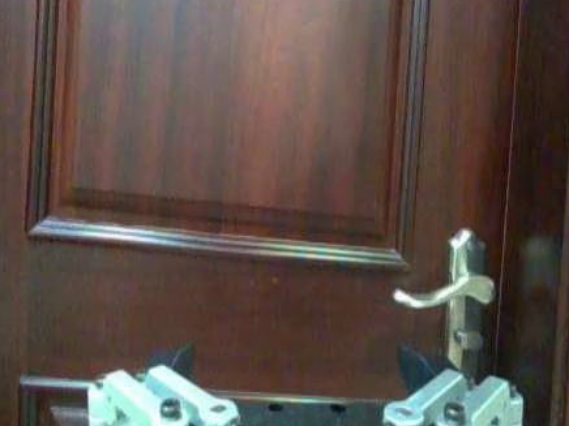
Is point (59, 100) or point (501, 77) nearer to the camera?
point (59, 100)

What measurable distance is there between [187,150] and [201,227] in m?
0.069

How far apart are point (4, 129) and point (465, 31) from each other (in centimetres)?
54.3

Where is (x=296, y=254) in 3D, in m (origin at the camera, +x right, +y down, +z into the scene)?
(0.015, 0.037, 0.503)

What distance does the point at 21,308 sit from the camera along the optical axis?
0.473m

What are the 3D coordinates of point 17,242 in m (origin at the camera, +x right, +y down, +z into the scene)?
(-0.301, 0.025, 0.472)

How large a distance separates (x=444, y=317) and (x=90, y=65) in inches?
18.54

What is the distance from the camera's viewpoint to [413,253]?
51.6 centimetres

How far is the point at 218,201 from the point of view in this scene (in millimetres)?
495

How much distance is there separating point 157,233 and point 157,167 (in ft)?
0.189

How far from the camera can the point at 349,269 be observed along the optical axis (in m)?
0.508

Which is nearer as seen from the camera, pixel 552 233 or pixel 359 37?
pixel 552 233

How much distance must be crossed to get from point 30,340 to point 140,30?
29.3 centimetres

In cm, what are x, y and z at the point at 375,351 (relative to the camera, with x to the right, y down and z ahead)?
(10.9, 12.4, 51.3)

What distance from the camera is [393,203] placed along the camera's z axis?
1.685ft

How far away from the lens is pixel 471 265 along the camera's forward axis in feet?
1.666

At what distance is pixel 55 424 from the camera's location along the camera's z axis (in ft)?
1.572

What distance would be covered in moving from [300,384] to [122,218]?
0.838ft

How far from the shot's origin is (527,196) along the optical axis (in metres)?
0.485

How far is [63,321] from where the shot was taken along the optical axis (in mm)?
478
